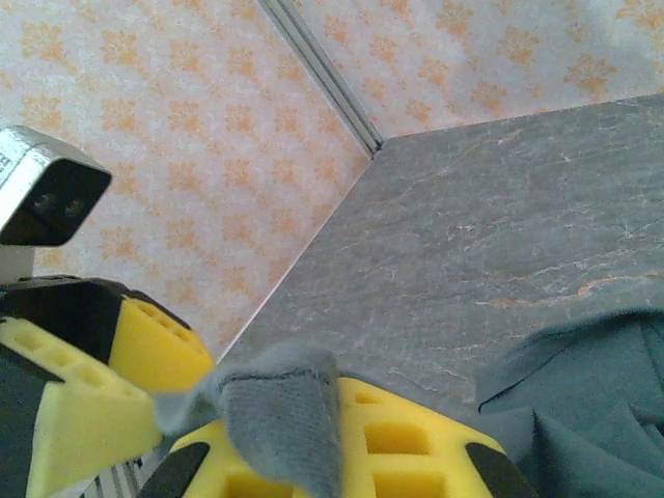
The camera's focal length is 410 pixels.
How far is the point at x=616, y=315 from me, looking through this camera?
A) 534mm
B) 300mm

B

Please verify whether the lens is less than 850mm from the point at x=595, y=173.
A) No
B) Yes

B

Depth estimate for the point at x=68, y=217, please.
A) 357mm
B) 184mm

B

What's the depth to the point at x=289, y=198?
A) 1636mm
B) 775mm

B

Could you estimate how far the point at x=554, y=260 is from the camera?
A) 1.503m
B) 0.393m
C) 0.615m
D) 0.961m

B

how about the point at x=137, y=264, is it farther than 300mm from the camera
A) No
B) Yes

B

